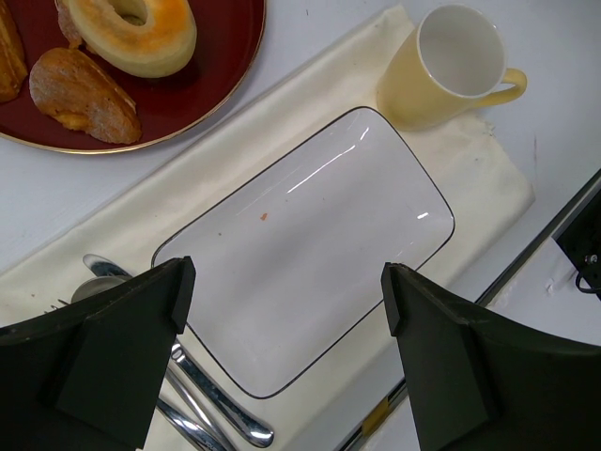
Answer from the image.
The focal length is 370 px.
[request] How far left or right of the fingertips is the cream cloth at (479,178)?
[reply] 19.3 cm to the right.
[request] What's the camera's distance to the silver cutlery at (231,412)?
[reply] Around 31.3 cm.
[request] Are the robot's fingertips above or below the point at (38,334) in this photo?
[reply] In the photo, the robot's fingertips are above the point at (38,334).
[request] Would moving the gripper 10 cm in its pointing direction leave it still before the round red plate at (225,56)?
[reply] yep
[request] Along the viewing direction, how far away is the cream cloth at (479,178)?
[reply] It's about 38.7 cm away.
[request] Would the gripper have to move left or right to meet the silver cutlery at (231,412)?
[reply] That's left.
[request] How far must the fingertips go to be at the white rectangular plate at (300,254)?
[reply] I'd put it at 18.6 cm.
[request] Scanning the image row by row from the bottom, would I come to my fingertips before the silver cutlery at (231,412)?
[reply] Nope.
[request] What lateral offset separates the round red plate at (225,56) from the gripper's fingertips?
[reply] From here, 6.7 cm to the left.
